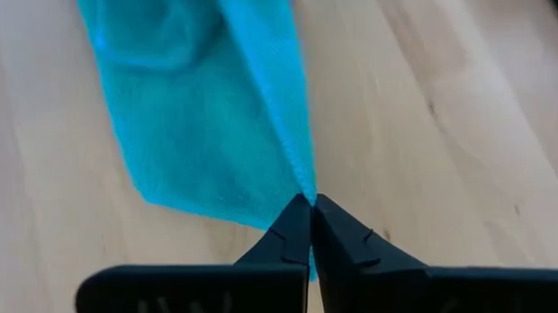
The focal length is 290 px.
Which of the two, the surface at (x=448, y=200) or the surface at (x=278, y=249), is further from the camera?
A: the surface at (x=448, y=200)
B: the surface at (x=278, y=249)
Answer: A: the surface at (x=448, y=200)
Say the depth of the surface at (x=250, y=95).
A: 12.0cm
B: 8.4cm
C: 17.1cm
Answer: C: 17.1cm
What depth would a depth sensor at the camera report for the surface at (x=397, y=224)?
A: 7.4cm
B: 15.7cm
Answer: B: 15.7cm
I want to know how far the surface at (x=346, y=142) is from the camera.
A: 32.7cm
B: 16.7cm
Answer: B: 16.7cm
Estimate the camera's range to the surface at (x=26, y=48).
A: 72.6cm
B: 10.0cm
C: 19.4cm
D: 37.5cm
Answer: C: 19.4cm
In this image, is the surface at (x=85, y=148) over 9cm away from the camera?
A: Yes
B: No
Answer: A: Yes
